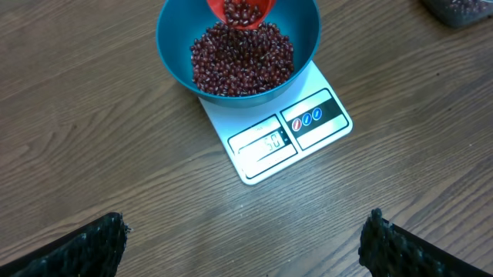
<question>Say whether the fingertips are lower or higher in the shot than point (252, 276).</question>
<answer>In the shot, the fingertips appear higher than point (252, 276).</answer>
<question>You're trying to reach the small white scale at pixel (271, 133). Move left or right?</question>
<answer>I'd say right.</answer>
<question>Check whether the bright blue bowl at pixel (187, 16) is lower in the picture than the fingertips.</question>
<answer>No.</answer>
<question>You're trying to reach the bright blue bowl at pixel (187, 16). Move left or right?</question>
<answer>I'd say left.</answer>
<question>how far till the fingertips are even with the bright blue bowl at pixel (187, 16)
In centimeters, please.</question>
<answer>Approx. 25.5cm.</answer>
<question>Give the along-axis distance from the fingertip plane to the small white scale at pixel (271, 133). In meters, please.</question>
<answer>0.205m more.</answer>
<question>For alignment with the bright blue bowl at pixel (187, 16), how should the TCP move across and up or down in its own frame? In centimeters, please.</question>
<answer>Move the gripper 7.0cm to the left and 7.3cm up.</answer>
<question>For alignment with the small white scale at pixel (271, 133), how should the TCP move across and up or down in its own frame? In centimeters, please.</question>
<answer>Shift 3.0cm to the right and 5.6cm down.</answer>
